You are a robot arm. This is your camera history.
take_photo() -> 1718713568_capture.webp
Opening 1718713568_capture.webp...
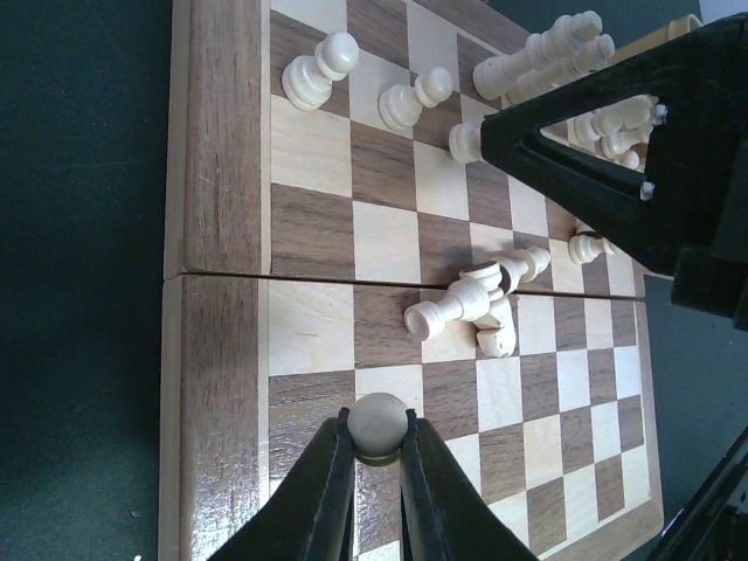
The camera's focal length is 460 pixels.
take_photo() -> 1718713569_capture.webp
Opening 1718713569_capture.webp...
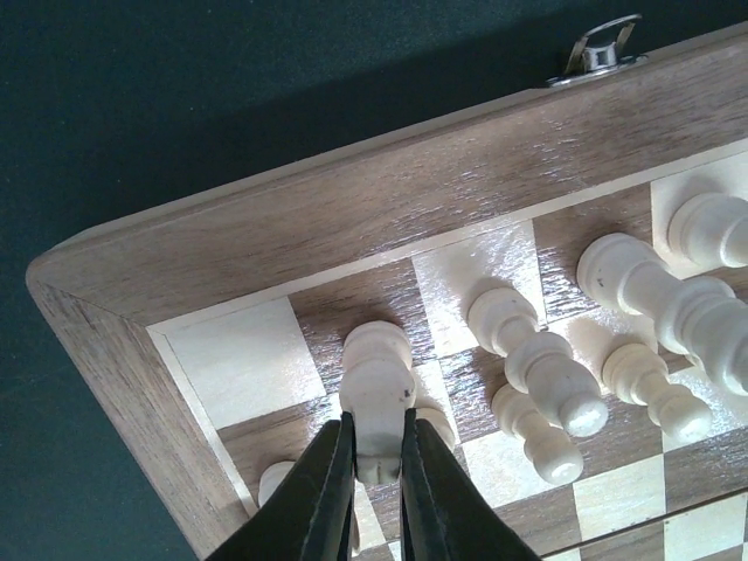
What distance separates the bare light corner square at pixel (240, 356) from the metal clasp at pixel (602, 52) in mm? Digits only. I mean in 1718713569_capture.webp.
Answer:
113
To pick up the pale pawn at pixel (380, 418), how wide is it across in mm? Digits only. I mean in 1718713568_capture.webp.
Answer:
10
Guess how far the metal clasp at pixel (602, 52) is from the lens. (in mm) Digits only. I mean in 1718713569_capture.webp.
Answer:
106
